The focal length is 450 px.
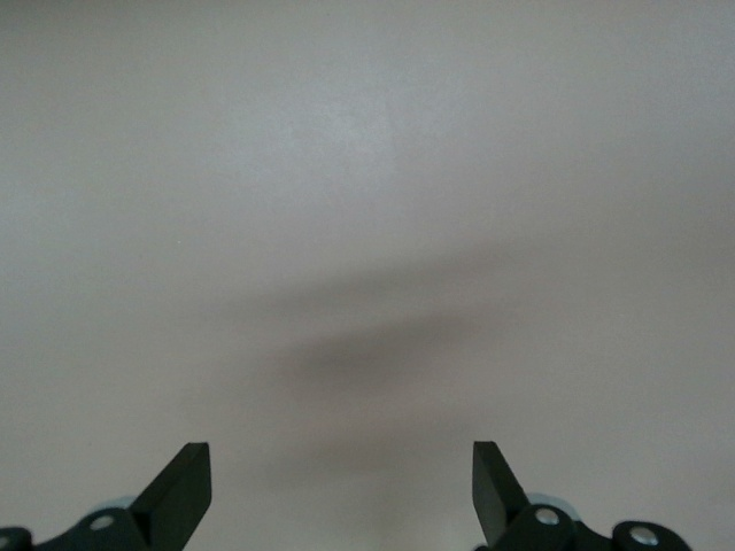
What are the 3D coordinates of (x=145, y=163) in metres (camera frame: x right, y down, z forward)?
(-0.257, -0.133, 0.503)

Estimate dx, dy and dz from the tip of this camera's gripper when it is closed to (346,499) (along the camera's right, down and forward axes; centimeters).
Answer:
(-2.3, 23.4, 43.3)

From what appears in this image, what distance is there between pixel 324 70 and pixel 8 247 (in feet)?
1.384

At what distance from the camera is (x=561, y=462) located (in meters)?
0.593

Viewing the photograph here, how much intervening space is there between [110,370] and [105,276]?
12.0cm

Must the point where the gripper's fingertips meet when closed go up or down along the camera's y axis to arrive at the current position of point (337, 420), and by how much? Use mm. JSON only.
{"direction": "down", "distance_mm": 119}

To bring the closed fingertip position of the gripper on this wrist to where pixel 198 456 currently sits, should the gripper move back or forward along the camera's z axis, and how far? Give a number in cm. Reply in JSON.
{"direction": "back", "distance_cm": 2.3}

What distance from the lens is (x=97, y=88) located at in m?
0.486

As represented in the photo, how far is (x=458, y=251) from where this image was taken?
0.533 meters

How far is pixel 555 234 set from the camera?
53.1 cm

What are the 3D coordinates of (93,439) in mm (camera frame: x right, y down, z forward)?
(-359, 205, 570)

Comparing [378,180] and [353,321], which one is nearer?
[378,180]

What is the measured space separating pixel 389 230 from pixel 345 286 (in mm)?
86

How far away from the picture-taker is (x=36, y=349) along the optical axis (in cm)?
54.4

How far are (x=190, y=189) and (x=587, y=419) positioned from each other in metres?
0.575

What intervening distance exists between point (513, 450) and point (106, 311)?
54.7 centimetres

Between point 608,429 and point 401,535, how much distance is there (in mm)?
314

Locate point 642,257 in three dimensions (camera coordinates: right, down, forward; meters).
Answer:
(0.331, -0.028, 0.539)

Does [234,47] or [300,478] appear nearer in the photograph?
[234,47]

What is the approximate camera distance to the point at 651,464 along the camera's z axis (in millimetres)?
597

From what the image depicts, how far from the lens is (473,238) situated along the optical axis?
0.530 m

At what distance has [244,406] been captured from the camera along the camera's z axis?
22.31 inches

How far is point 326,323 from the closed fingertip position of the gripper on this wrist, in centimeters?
38.5

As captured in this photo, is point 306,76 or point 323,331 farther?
point 323,331

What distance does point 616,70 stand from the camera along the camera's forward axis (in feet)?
1.628
